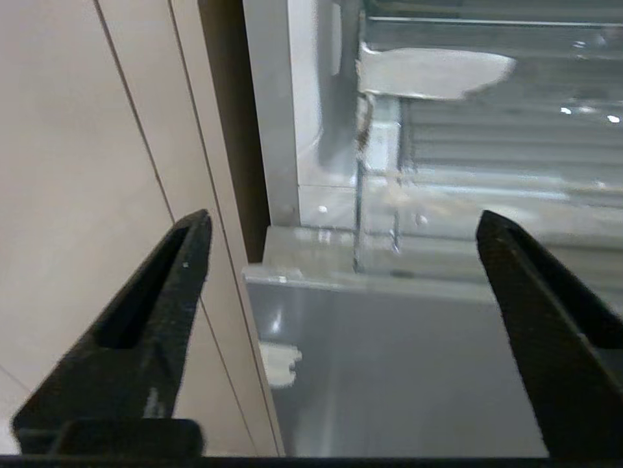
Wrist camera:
How distant is the drawer @ column 543, row 163 from the point at column 211, row 308?
=> Approx. 360 millimeters
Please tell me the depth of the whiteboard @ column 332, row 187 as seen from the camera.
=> Not visible
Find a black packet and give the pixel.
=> Can't see any black packet
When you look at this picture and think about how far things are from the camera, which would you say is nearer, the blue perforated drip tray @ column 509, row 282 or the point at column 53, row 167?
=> Blue perforated drip tray not found
